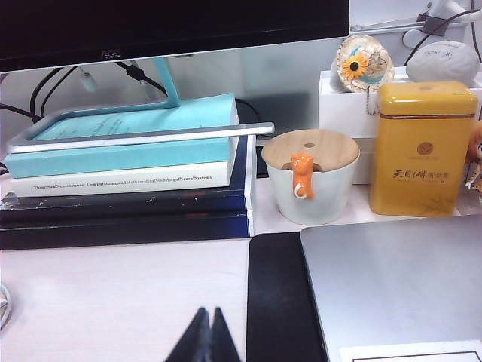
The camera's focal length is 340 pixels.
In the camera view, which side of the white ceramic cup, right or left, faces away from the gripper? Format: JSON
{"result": "right"}

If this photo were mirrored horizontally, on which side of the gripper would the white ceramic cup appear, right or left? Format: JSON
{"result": "left"}

